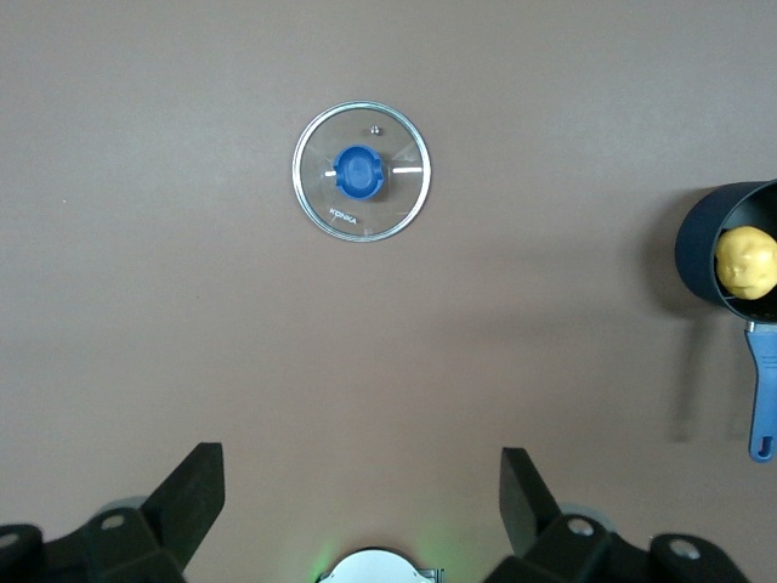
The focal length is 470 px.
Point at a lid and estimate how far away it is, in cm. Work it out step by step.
Position in the image: (362, 171)
Endpoints: (361, 102), (361, 241)
Span in pixels = 241 - 102 = 139 px
True span ≈ 17.1 cm
Depth = focal length · true span / span in pixels = 470 · 17.1 / 139 = 57.8 cm
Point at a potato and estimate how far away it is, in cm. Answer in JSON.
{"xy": [746, 261], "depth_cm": 53.9}
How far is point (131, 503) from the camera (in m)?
0.707
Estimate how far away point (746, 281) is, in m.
0.546
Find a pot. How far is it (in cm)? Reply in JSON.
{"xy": [699, 250], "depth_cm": 55.5}
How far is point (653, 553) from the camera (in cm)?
9.8
